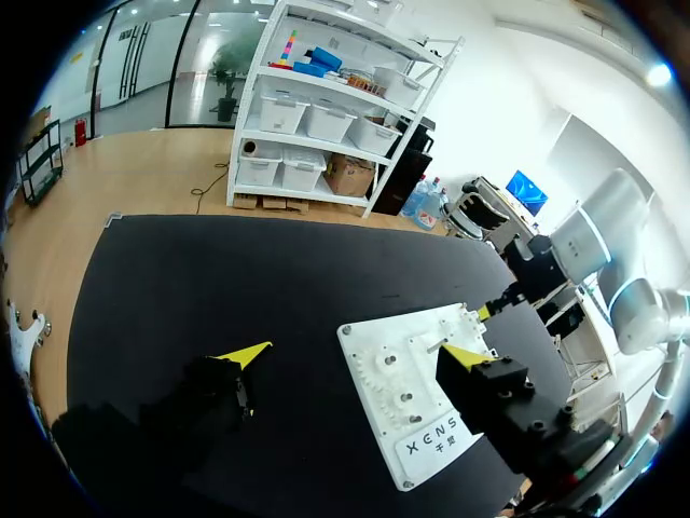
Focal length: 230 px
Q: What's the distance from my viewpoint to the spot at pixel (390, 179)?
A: 1.70 m
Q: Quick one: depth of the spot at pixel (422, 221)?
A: 2.02 m
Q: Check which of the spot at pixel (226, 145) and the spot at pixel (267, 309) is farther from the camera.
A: the spot at pixel (226, 145)
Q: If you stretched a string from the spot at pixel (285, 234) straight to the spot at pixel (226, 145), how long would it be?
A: 2.09 m
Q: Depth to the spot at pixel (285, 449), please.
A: 0.17 m
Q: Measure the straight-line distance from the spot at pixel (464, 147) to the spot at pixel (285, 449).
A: 2.85 m
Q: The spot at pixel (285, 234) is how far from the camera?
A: 0.38 m
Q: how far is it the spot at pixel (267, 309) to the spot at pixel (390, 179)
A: 1.64 m
